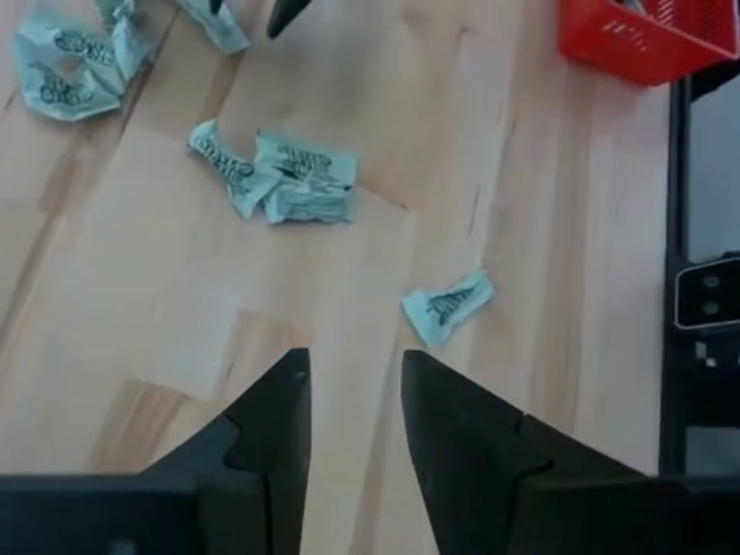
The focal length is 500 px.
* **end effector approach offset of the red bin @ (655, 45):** 0.285 metres
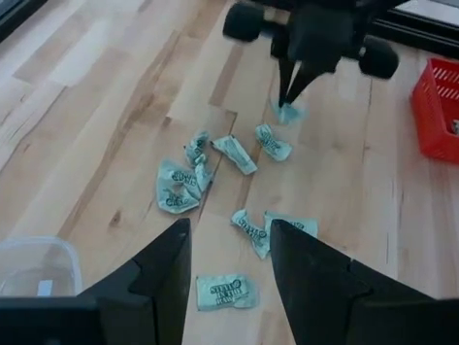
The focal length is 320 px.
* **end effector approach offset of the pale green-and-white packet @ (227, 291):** 0.152 metres
